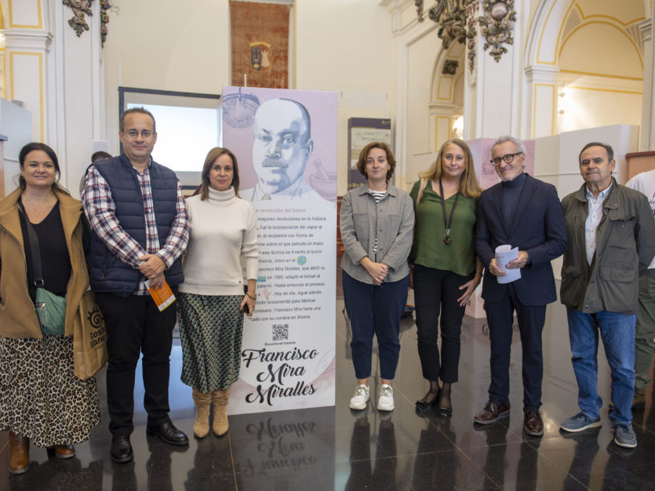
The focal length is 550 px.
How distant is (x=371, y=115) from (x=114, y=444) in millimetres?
11782

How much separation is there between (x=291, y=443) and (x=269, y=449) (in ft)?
0.42

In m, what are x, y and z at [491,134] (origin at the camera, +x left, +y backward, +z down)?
(-2.57, -8.66, -1.74)

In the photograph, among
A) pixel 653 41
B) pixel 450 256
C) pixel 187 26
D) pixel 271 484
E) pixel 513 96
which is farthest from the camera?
pixel 187 26

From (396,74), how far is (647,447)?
11.9 metres

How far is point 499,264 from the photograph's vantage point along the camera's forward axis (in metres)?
2.71

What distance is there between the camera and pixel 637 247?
2760 millimetres

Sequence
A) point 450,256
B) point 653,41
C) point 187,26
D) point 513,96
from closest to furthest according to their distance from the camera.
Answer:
1. point 450,256
2. point 653,41
3. point 513,96
4. point 187,26

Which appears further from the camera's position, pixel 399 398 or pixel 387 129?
pixel 387 129

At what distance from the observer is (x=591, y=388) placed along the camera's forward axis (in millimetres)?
2897

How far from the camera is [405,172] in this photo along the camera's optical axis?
13438mm

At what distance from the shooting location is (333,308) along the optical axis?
331cm

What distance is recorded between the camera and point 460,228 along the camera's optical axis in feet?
9.76

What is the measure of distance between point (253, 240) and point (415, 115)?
11014 millimetres

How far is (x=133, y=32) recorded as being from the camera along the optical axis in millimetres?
11910

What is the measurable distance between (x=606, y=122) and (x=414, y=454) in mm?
14040

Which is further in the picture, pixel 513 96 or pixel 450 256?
pixel 513 96

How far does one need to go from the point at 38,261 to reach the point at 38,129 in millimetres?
6356

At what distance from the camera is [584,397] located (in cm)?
295

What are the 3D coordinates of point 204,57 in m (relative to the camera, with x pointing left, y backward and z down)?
(2.74, -12.30, -4.19)

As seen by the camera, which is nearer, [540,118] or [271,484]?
[271,484]

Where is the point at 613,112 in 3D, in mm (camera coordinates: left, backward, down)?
(-7269, -14108, -3384)

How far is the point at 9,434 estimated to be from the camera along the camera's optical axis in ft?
7.99
